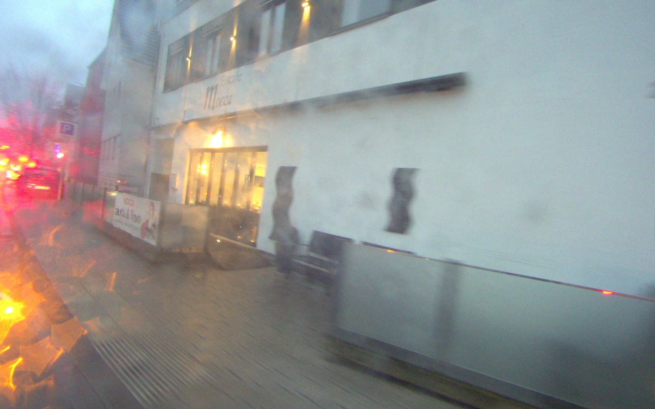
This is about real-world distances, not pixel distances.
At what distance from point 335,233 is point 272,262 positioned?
1.73m

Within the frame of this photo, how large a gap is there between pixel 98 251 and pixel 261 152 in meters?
3.94

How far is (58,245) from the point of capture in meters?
6.95

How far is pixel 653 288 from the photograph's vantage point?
3.34 m

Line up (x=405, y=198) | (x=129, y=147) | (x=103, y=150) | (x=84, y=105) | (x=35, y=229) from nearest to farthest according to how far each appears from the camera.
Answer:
1. (x=405, y=198)
2. (x=35, y=229)
3. (x=129, y=147)
4. (x=103, y=150)
5. (x=84, y=105)

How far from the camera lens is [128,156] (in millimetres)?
17049

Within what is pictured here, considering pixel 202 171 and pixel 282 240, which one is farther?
pixel 202 171

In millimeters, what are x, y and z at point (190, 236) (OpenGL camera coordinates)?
(-2726, -438, -6632)

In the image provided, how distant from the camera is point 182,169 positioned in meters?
11.1

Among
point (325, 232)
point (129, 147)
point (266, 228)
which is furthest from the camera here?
point (129, 147)

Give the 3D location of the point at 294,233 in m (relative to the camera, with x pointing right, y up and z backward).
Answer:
(-0.69, -0.37, -6.63)

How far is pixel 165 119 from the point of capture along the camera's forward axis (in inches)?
481

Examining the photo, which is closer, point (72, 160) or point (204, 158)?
point (204, 158)

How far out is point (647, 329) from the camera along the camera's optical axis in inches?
131

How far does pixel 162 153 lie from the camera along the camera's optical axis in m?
13.1

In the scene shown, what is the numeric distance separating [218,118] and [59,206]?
30.1ft

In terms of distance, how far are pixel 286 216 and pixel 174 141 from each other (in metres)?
8.23

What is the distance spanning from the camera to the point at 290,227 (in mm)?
6709

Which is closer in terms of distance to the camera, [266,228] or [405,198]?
[405,198]

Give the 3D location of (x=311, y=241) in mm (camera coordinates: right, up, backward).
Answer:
(-335, -520, -6627)

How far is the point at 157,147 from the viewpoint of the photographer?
1296cm

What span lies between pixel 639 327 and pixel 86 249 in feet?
28.8

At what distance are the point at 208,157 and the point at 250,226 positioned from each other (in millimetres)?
5506
